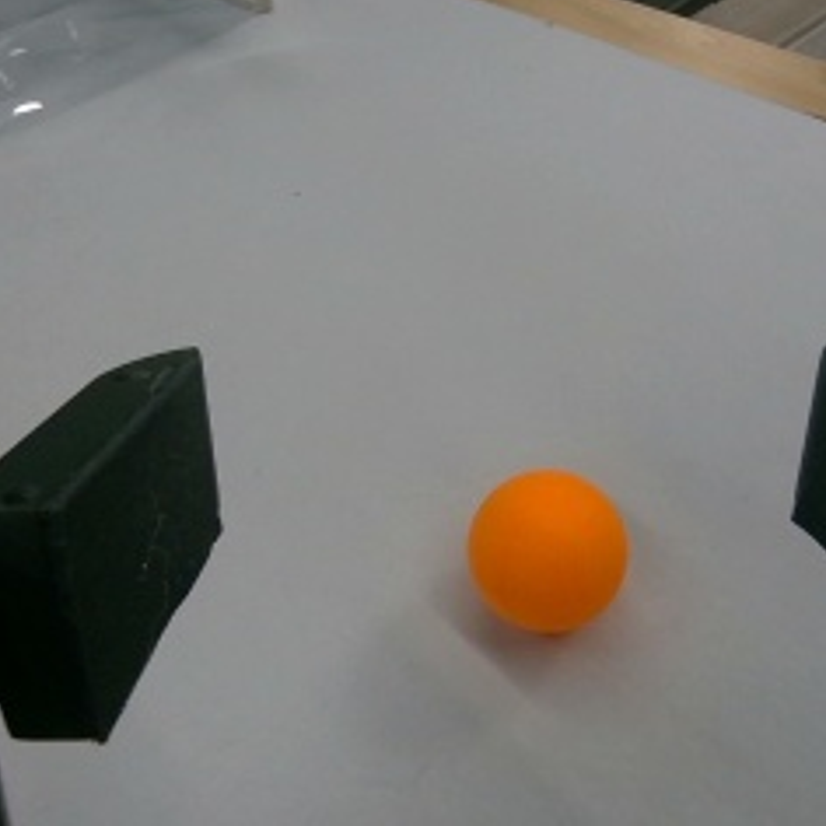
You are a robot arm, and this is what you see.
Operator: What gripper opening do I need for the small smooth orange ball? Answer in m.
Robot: 0.037 m.
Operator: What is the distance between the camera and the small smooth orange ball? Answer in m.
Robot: 0.178 m.
